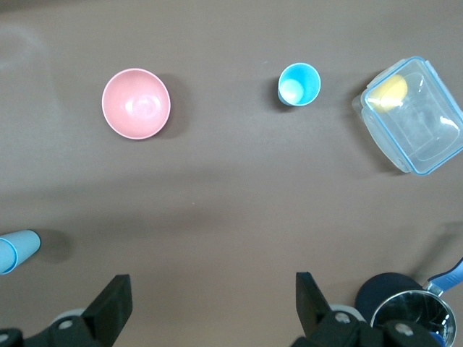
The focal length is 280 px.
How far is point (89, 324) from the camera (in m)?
0.111
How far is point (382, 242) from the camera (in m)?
0.623
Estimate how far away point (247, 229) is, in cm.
62.4
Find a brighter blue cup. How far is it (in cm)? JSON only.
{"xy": [299, 82], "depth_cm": 57.9}
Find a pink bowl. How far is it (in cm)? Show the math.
Position in the image: (135, 100)
Edge pixels: (136, 69), (136, 139)
Apparent size = 139 - 69 = 70 px
Actual size: about 13.6 cm
Depth = focal length * actual size / apparent size = 280 * 13.6 / 70 = 54.4 cm
